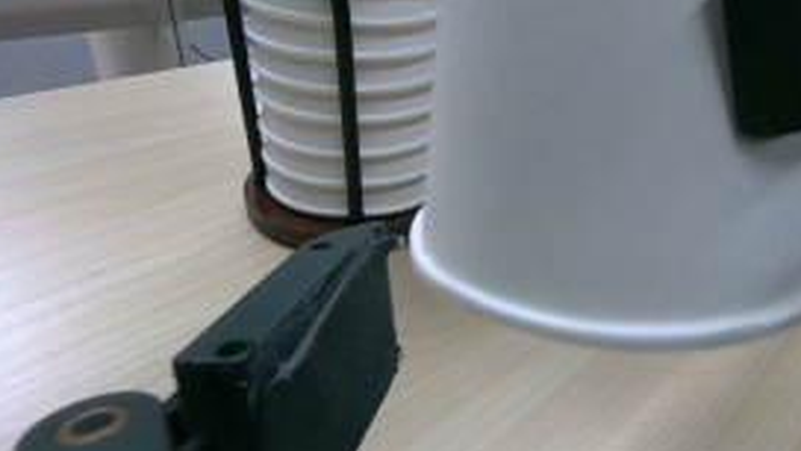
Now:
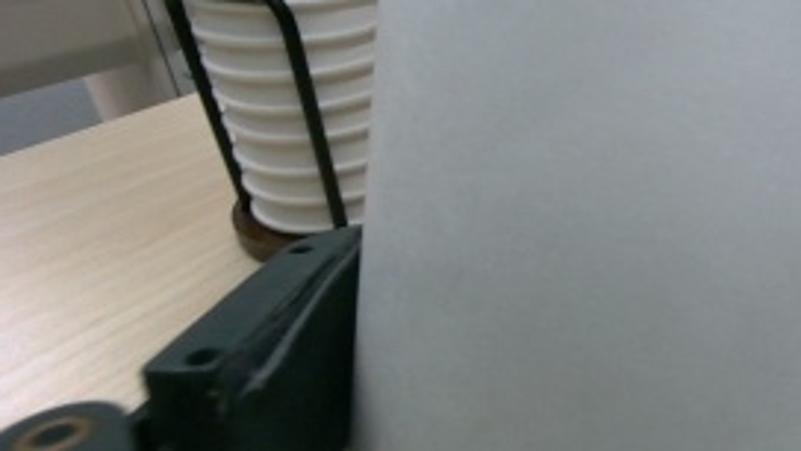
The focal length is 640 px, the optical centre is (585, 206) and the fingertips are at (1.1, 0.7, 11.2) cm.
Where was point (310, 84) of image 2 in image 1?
[351, 66]
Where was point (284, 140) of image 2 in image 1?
[313, 118]
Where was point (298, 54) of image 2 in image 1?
[345, 35]
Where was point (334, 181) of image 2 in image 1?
[357, 166]
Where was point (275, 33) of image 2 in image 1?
[325, 12]
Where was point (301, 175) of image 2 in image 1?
[325, 155]
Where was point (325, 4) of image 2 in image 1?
out of view
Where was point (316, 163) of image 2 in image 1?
[342, 146]
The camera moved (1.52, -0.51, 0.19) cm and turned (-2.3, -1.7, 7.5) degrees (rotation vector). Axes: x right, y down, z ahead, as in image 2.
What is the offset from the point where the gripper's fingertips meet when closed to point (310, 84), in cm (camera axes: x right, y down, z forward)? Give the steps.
In image 1: (351, 66)
Lens distortion: small
Without the rotation = (351, 66) rotated by (2.3, 1.7, -7.5) degrees = (353, 71)
Shift in x = 353 − 310 = 43 px
Pixels from centre = 353 − 585 = -232 px
Depth = (focal length × move right − pixels from centre × move ahead) ÷ shift = (640 × 1.52 − (-232) × 0.19) ÷ 43 = (972.8 − (-44.08)) ÷ 43 = 1016.88 ÷ 43 = 23.6 cm
Right of the camera = (x − centre x) × depth ÷ focal length = (310 − 585) × 23.6 ÷ 640 = -10.1 cm
Down from the camera = (y − centre y) × depth ÷ focal length = (84 − 206) × 23.6 ÷ 640 = -4.5 cm
Offset = (right, down, depth) − fingertips = (-10.1, -4.5, 23.6) − (1.1, 0.7, 11.2) = (-11.2, -5.2, 12.4) cm
Between the fingers? no
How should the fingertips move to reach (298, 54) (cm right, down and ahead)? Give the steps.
In image 1: (345, 35)
Lens distortion: small
Without the rotation = (345, 35) rotated by (2.3, 1.7, -7.5) degrees = (342, 41)
Shift in x = 342 − 298 = 44 px
Pixels from centre = 342 − 585 = -243 px
Depth = (focal length × move right − pixels from centre × move ahead) ÷ shift = (640 × 1.52 − (-243) × 0.19) ÷ 44 = (972.8 − (-46.17)) ÷ 44 = 1018.97 ÷ 44 = 23.2 cm
Right of the camera = (x − centre x) × depth ÷ focal length = (298 − 585) × 23.2 ÷ 640 = -10.4 cm
Down from the camera = (y − centre y) × depth ÷ focal length = (54 − 206) × 23.2 ÷ 640 = -5.5 cm
Offset = (right, down, depth) − fingertips = (-10.4, -5.5, 23.2) − (1.1, 0.7, 11.2) = (-11.5, -6.2, 12.0) cm
Between the fingers? no
